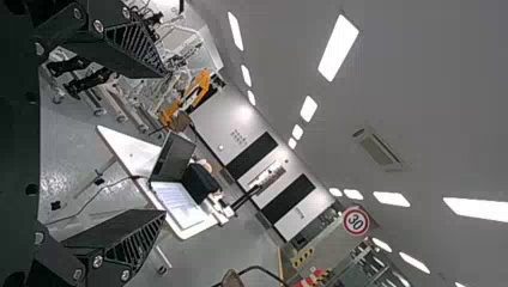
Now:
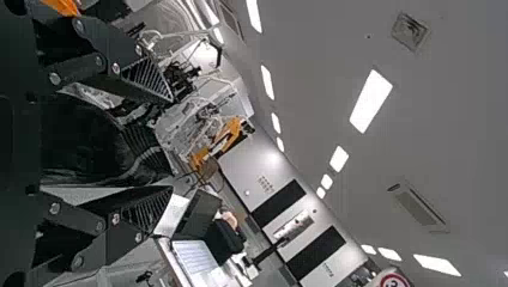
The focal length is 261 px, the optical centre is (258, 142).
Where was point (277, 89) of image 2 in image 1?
[246, 40]
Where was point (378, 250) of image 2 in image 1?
[343, 192]
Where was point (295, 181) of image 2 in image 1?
[267, 133]
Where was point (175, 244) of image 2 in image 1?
[154, 184]
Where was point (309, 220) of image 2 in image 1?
[281, 170]
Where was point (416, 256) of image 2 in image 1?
[375, 194]
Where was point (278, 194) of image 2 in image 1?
[251, 147]
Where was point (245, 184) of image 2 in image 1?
[218, 139]
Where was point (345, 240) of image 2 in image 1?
[315, 186]
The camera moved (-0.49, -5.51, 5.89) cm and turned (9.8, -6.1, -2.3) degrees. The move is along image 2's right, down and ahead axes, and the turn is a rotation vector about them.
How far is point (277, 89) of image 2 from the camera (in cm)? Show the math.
Same point in image 1: (246, 40)
Lens distortion: small
With the camera's turn undone = (246, 40) rotated by (-9.8, 6.1, 2.3) degrees = (277, 89)
Disparity in x = 277 − 277 = 0 px, too small to triangulate
Depth ≈ 580.3 cm
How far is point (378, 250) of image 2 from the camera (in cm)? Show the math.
Same point in image 1: (343, 192)
Lens distortion: small
With the camera's turn undone = (343, 192) rotated by (-9.8, 6.1, 2.3) degrees = (377, 248)
Disparity in y = 248 − 250 = -2 px, too small to triangulate
Depth ≈ 728.7 cm
